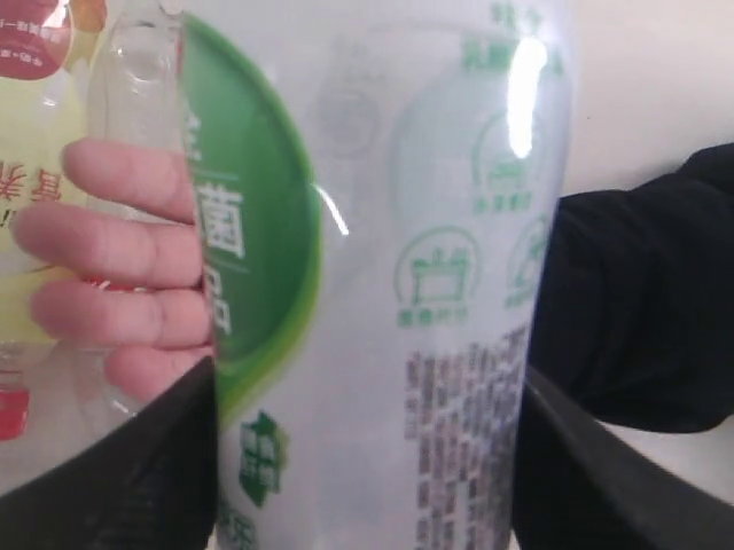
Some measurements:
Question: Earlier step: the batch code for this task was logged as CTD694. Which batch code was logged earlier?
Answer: The batch code logged was CTD694.

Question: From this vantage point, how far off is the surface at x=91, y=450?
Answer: It's about 0.079m away.

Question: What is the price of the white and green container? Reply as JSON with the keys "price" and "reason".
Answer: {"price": null, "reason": "The photo can't show what the container costs."}

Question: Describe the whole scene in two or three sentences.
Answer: A white and green container with Chinese writing fills the middle of the view, with a person's fingers showing beside it on the left. Clear plastic and a yellow printed label are at the left edge, and black fabric lies on a pale surface at the right. Blurry dark shapes, likely the gripper's fingers, are at the bottom.

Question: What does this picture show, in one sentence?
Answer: It shows a close-up of a white and green container with Chinese text, with a person's fingers next to it and black fabric in the background.

